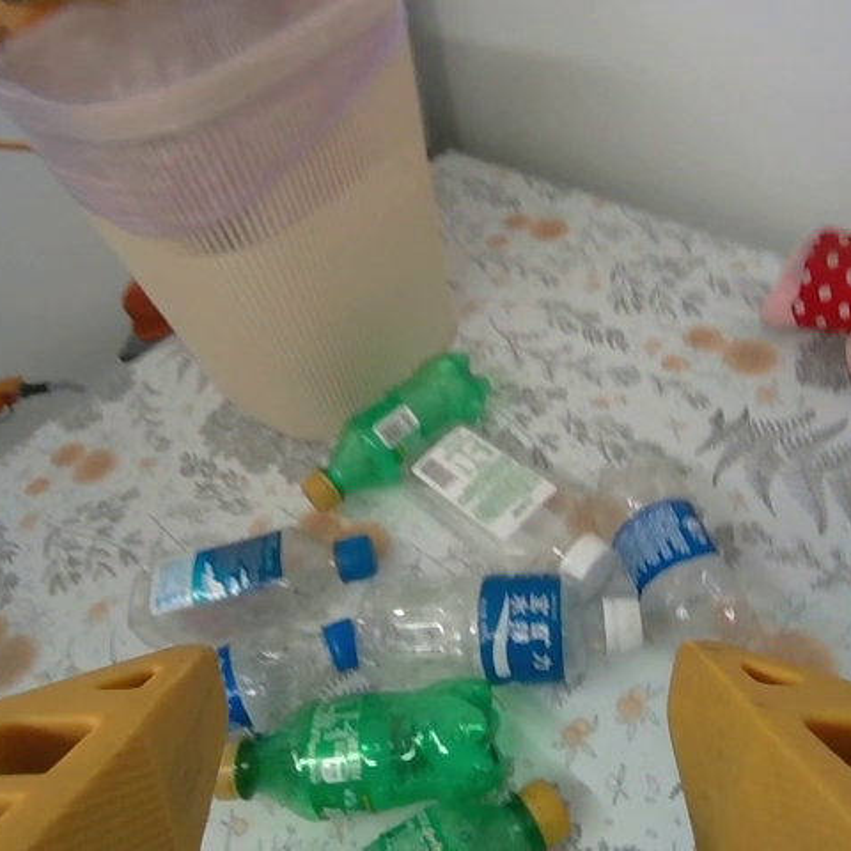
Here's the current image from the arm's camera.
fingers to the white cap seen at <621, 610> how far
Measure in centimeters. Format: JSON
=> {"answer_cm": 32.0}
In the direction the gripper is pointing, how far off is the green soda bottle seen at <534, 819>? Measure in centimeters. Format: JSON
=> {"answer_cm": 15.2}
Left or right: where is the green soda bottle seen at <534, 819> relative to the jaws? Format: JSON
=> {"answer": "right"}
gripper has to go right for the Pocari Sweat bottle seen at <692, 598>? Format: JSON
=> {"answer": true}
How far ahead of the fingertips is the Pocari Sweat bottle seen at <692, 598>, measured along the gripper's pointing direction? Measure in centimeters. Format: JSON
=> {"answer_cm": 23.3}
